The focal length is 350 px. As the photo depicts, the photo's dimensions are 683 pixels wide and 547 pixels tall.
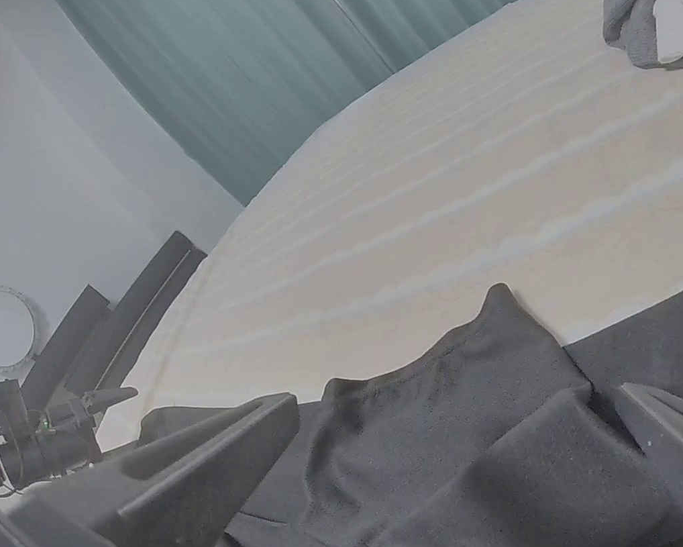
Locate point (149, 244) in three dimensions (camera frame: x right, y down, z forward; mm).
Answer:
(-1296, -159, 2304)

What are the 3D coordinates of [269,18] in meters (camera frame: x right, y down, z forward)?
(-0.423, -1.194, 1.459)

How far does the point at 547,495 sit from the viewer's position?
9.4 cm

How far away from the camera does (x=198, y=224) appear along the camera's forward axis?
2.441 metres

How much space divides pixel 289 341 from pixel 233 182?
7.792ft

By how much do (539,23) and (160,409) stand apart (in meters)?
0.887

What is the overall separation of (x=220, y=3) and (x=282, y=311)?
1839 millimetres

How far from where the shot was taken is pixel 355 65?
149.2 cm

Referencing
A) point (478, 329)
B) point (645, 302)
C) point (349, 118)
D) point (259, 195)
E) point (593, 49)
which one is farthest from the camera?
point (259, 195)

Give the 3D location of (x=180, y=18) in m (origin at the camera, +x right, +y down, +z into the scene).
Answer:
(-0.990, -1.330, 1.623)

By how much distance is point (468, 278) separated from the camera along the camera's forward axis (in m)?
0.211

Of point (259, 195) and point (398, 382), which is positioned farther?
point (259, 195)

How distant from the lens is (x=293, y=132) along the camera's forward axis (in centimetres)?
195.5

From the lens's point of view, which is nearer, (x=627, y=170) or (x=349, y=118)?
(x=627, y=170)

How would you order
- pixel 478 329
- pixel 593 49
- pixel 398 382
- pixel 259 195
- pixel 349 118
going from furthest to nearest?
pixel 259 195 > pixel 349 118 > pixel 593 49 > pixel 398 382 > pixel 478 329

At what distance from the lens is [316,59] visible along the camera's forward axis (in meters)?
1.544

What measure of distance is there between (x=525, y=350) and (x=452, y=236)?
5.05 inches

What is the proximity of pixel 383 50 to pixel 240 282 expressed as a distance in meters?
1.305

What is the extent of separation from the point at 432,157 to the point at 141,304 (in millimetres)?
2229

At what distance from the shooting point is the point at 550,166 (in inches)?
8.36

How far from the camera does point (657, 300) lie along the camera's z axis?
0.108m

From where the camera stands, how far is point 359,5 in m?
1.258

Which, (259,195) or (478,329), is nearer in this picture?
(478,329)
